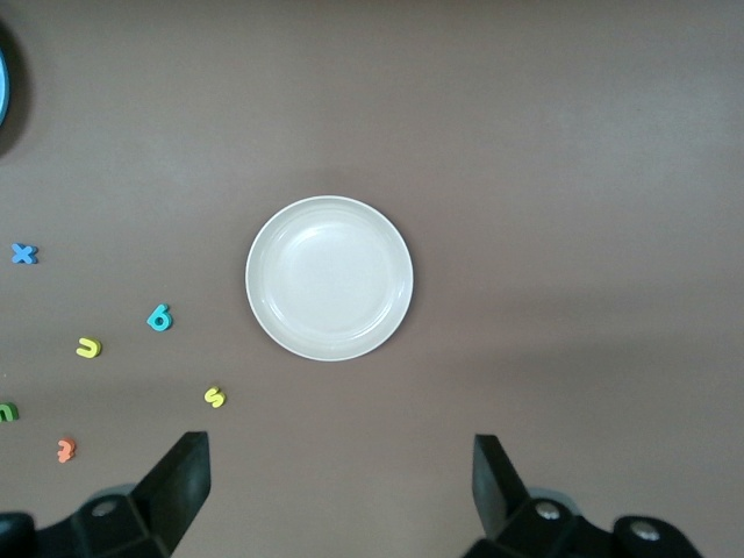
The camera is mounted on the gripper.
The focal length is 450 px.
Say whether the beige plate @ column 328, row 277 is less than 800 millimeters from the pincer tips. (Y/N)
Y
